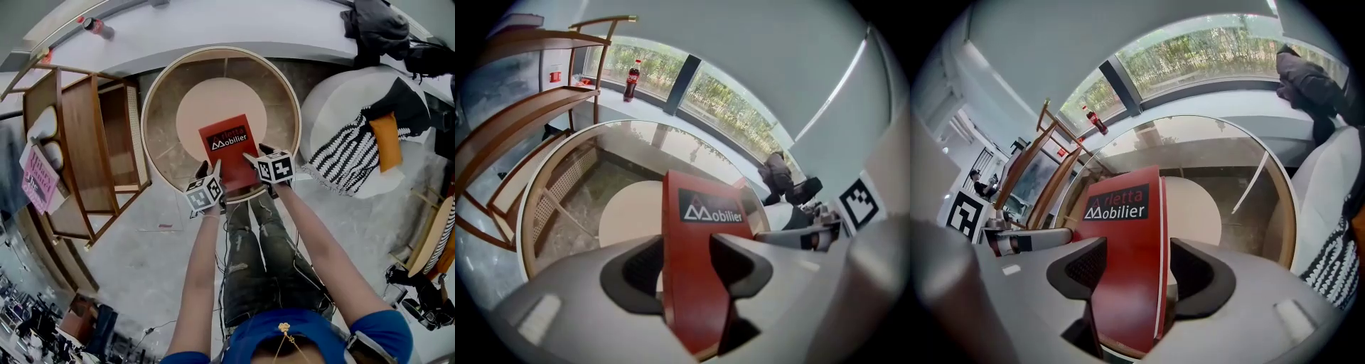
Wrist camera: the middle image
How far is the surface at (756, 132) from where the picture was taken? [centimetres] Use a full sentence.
From the lens, the surface at (756, 132) is about 73cm away.
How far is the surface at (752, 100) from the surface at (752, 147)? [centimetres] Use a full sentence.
The vector from the surface at (752, 100) to the surface at (752, 147) has a length of 38cm.
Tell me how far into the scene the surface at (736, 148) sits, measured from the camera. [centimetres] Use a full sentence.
Relative to the camera, the surface at (736, 148) sits at a depth of 78cm.
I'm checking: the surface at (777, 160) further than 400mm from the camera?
Yes.
